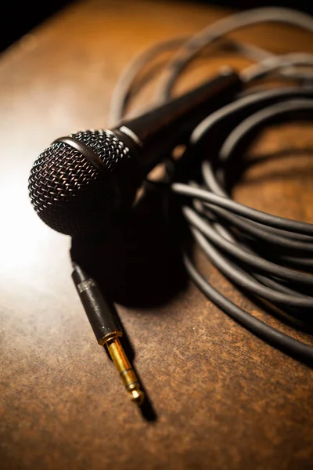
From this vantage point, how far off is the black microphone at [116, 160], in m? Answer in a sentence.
From the lens, the black microphone at [116, 160] is about 0.275 meters away.

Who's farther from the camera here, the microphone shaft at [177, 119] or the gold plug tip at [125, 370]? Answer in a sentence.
Of the microphone shaft at [177, 119] and the gold plug tip at [125, 370], the more remote from the camera is the microphone shaft.

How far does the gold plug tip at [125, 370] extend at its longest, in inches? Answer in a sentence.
Based on the photo, the length of the gold plug tip at [125, 370] is estimated at 1.3 inches.

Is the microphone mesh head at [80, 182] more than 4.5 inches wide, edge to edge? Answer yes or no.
no

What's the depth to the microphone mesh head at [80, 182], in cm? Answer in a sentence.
The camera sees the microphone mesh head at [80, 182] at a depth of 25.9 centimeters.

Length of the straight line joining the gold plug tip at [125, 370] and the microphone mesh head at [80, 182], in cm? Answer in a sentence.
Taking depth into account, the gold plug tip at [125, 370] and the microphone mesh head at [80, 182] are 8.8 centimeters apart.

